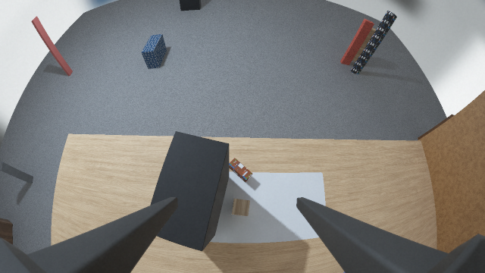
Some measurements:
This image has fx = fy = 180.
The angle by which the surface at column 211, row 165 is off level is 0 degrees.
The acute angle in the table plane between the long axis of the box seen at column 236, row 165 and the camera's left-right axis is 42 degrees.
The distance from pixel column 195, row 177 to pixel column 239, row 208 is 22.4 centimetres.
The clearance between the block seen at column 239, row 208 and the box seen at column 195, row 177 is 2.8 centimetres.
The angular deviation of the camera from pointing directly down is 26 degrees.
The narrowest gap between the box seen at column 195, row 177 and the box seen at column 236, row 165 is 2.0 centimetres.
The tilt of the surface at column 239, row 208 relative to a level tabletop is 0 degrees.
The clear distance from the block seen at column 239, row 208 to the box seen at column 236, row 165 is 5.5 centimetres.
